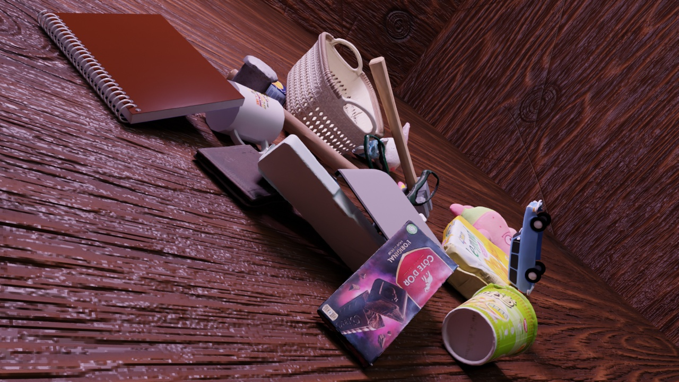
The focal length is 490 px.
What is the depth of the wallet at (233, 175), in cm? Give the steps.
Opposite edges: (196, 150), (282, 200)
True size ≈ 12.7 cm
Size in the image = √((282 − 196)² + (200 − 150)²) = 99 px
Depth = focal length × true size ÷ size in the image = 490 × 12.7 ÷ 99 = 62.9 cm
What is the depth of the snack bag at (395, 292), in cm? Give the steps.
Opposite edges: (345, 342), (442, 248)
True size ≈ 13.8 cm
Size in the image = √((442 − 345)² + (342 − 248)²) = 135 px
Depth = focal length × true size ÷ size in the image = 490 × 13.8 ÷ 135 = 50.1 cm
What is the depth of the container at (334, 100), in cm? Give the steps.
Opposite edges: (296, 62), (382, 135)
True size ≈ 22.3 cm
Size in the image = √((382 − 296)² + (135 − 62)²) = 113 px
Depth = focal length × true size ÷ size in the image = 490 × 22.3 ÷ 113 = 96.7 cm
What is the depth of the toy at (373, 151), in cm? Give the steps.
Opposite edges: (352, 152), (410, 125)
True size ≈ 15.1 cm
Size in the image = √((410 − 352)² + (152 − 125)²) = 64 px
Depth = focal length × true size ÷ size in the image = 490 × 15.1 ÷ 64 = 115.6 cm
